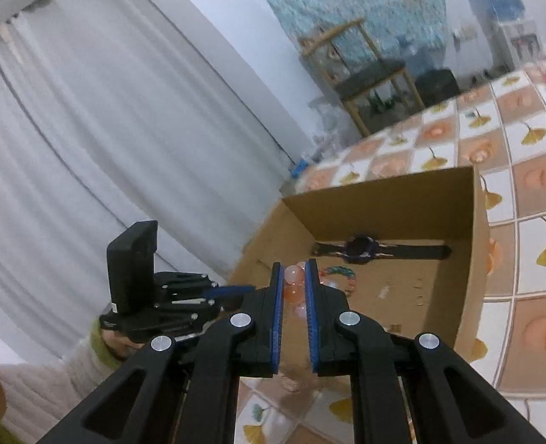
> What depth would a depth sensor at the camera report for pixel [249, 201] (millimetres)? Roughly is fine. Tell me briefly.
1672 mm or so.
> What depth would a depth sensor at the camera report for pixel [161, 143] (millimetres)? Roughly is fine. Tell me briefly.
1319 mm or so.
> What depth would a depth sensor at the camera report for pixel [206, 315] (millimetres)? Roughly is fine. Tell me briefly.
240 mm or so.
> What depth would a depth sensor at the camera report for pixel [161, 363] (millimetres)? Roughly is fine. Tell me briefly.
59 mm or so.
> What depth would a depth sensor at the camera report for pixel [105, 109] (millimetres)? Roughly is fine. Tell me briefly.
1100 mm or so.
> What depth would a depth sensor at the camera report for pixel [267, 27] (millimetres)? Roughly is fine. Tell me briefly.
1501 mm or so.
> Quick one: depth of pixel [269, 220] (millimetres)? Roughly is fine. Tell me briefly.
Its depth is about 398 mm.
